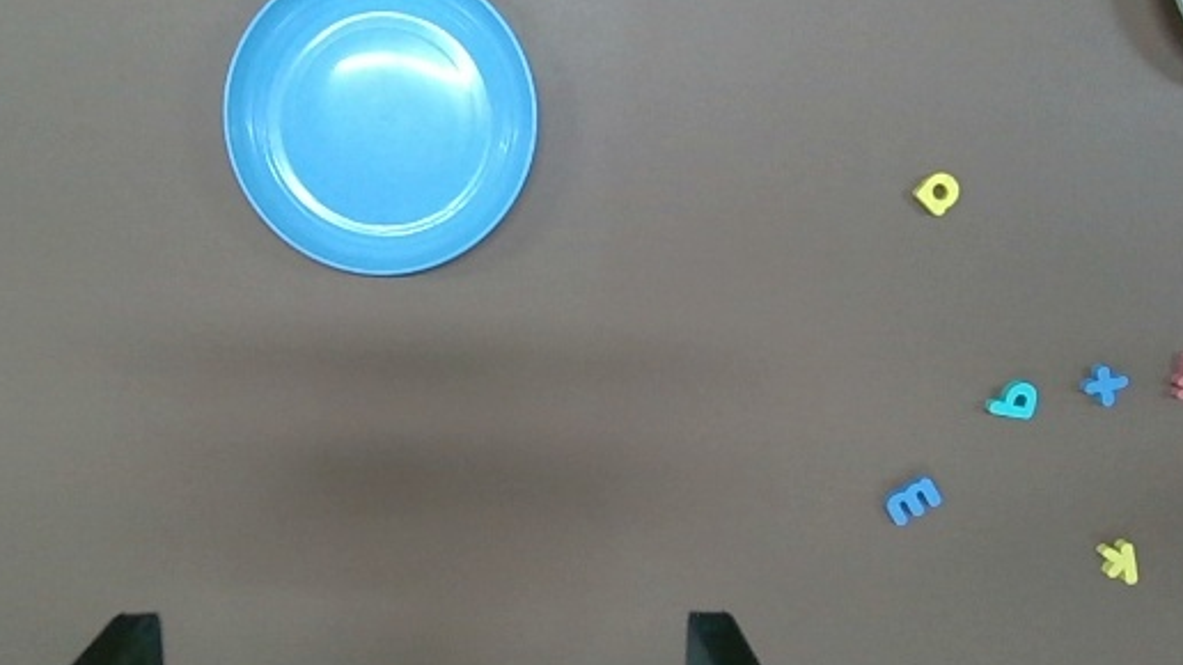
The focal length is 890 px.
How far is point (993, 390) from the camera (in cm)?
62.2
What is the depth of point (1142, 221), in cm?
60.4
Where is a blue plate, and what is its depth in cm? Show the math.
Location: (381, 102)
Opposite edges: (225, 115), (535, 115)
Size in the image = 535 − 225 = 310 px
True size ≈ 19.5 cm
Depth = focal length × true size / size in the image = 890 × 19.5 / 310 = 56.0 cm
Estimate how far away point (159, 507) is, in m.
0.62
